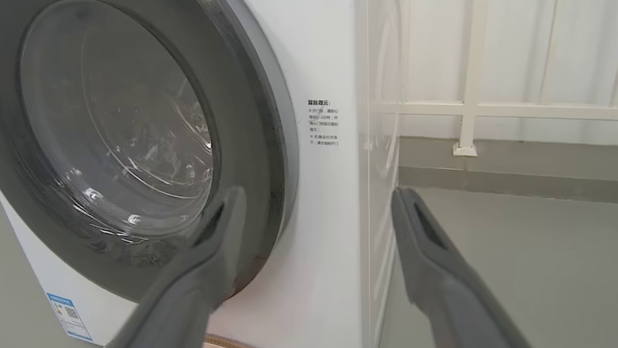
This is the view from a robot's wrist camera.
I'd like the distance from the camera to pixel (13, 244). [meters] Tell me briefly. 1.103 m or so.
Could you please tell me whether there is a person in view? No, there isn't.
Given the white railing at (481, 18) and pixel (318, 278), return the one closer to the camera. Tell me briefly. Pixel (318, 278), by the look of it.
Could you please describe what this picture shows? A gripper's two grey fingers are in front of a white front-loading washing machine with a dark-rimmed round door, with a white railing and a grey floor to the right.
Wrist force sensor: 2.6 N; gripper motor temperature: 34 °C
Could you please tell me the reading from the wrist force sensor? 2.6 N
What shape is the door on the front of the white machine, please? The door is round.
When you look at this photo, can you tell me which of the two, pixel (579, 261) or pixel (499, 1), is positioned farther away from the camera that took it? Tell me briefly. Pixel (499, 1) is the farther one.
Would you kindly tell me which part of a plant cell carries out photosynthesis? The chloroplast.
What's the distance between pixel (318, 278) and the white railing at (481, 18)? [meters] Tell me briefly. Roughly 0.972 m.
